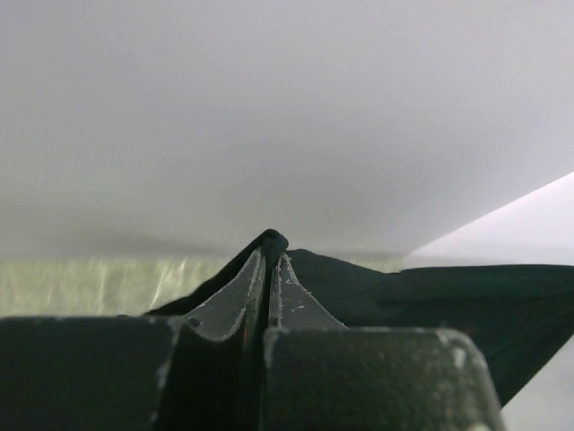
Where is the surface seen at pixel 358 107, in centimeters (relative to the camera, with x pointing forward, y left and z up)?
(31.1, -6.4, 9.8)

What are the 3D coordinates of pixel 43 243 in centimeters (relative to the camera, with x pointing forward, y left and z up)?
(34.9, 24.3, -2.6)

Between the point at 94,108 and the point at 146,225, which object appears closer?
the point at 94,108

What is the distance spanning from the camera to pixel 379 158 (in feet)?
1.35

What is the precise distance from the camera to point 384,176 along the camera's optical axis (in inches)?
18.16

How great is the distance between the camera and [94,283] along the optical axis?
0.38m

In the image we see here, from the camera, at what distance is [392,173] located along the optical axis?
0.46m

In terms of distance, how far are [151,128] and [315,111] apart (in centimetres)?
13.3

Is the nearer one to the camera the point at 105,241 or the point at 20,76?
the point at 20,76

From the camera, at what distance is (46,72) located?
0.20 metres

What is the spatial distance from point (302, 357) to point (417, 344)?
0.035ft

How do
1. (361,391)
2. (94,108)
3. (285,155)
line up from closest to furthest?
(361,391), (94,108), (285,155)

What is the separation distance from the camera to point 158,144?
0.905ft

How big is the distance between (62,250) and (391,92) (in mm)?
366

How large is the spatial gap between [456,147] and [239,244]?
1.057ft

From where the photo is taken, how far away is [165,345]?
3.4 cm

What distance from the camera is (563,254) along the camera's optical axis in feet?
2.43
